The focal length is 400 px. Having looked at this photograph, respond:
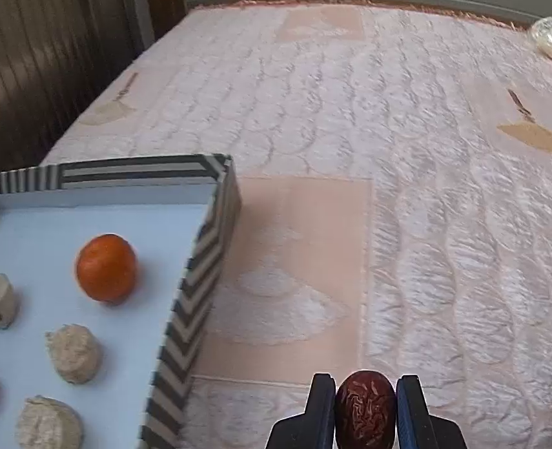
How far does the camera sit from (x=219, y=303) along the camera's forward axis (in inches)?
7.58

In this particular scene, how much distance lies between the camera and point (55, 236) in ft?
0.795

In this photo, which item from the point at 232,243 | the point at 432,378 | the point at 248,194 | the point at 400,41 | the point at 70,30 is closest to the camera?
the point at 432,378

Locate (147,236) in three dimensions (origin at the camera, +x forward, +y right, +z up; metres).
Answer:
(0.229, -0.077, -0.005)

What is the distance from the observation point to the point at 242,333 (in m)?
0.180

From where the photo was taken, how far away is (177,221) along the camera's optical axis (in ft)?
0.768

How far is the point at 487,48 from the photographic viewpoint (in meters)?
0.406

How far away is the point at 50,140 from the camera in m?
0.498

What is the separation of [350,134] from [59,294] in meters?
0.219

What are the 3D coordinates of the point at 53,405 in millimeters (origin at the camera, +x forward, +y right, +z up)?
(144, -103, -72)

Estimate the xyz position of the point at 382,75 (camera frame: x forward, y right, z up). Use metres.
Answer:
(0.346, 0.092, 0.142)

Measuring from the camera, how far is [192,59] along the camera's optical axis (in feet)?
1.373

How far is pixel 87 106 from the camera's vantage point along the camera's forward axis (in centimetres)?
57.1

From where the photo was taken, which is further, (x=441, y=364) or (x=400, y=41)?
(x=400, y=41)

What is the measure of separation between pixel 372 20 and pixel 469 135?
278 millimetres

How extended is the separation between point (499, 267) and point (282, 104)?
212 millimetres

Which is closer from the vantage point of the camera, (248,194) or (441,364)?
(441,364)

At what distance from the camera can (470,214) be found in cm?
21.7

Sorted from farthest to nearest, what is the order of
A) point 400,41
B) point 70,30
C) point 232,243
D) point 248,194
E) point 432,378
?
point 70,30 → point 400,41 → point 248,194 → point 232,243 → point 432,378

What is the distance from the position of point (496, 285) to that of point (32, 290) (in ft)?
0.889

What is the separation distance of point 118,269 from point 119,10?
1.990ft

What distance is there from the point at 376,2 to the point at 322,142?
406 millimetres
